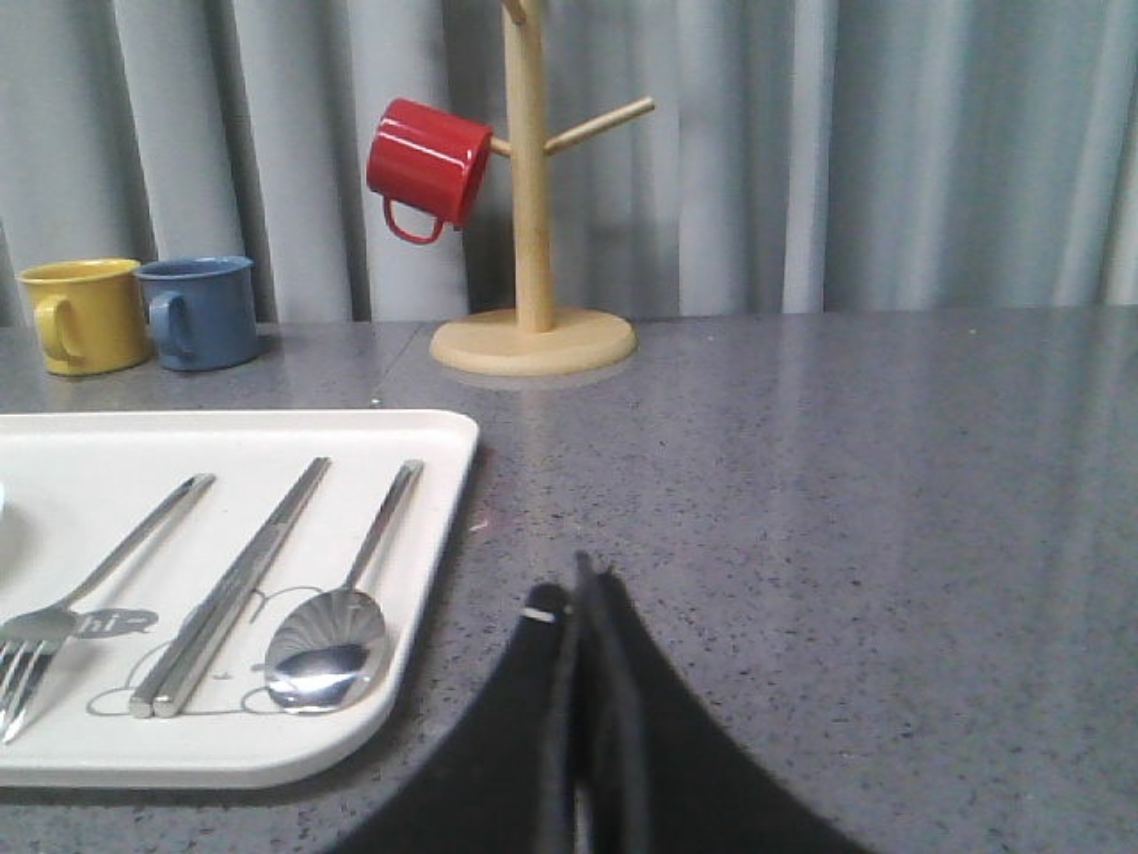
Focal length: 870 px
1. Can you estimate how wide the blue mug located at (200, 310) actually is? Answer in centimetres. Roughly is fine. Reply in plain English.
I'd say 7 centimetres.
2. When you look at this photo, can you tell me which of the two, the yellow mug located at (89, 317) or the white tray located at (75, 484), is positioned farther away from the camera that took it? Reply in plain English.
The yellow mug is the farther one.
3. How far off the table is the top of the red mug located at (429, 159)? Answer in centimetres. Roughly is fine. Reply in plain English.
It reaches 16 centimetres.
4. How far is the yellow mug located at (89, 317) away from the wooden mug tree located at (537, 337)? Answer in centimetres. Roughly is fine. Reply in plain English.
Straight line: 30 centimetres.
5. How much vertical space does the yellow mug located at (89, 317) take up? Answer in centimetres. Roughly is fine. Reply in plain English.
I'd say 6 centimetres.
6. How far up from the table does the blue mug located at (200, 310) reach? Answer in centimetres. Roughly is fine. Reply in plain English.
It stands 7 centimetres high.
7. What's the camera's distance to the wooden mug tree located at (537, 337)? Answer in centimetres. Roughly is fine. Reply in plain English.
The camera is 61 centimetres from the wooden mug tree located at (537, 337).
